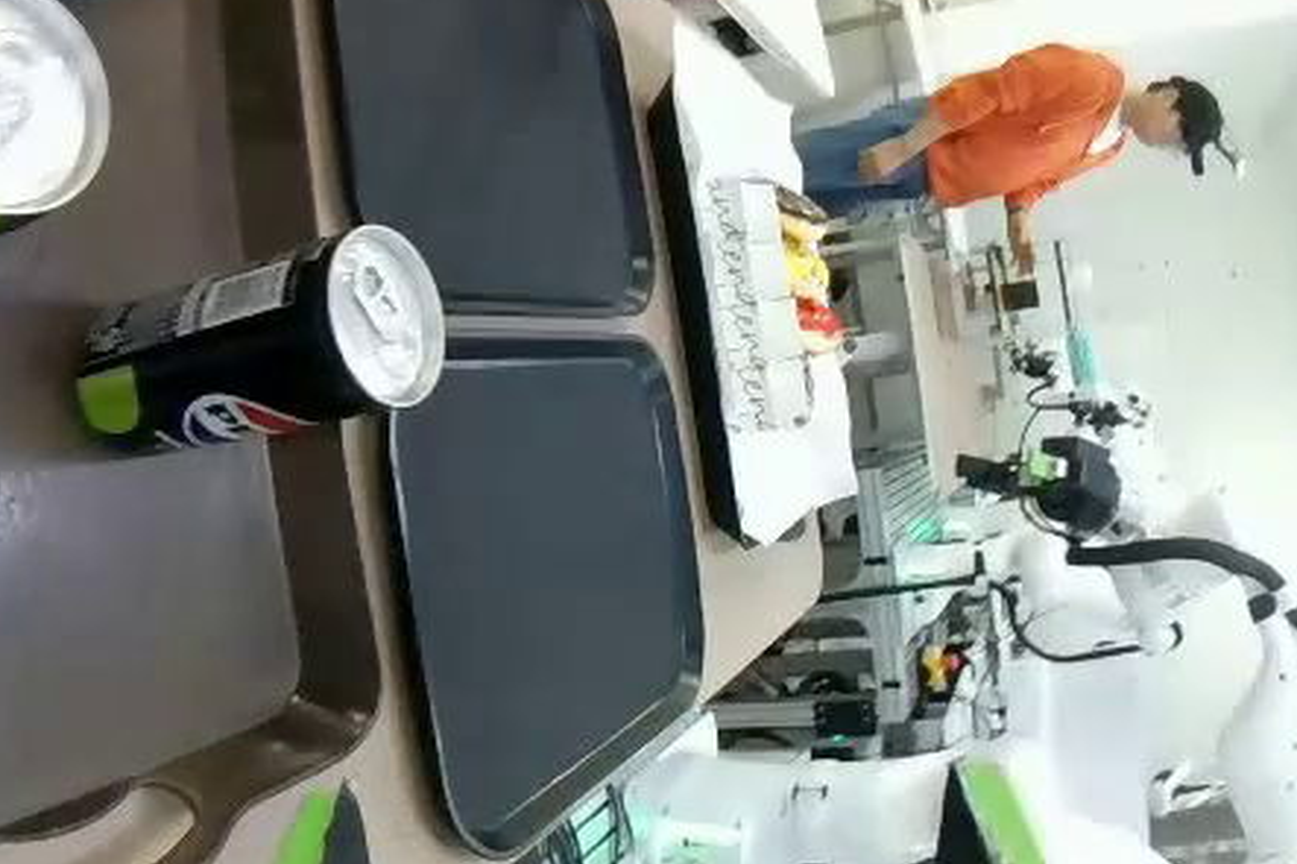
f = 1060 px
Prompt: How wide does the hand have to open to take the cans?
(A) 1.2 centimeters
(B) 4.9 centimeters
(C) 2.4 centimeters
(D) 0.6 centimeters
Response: B

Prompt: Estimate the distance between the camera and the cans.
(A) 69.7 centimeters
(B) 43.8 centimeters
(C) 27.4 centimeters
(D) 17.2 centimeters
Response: C

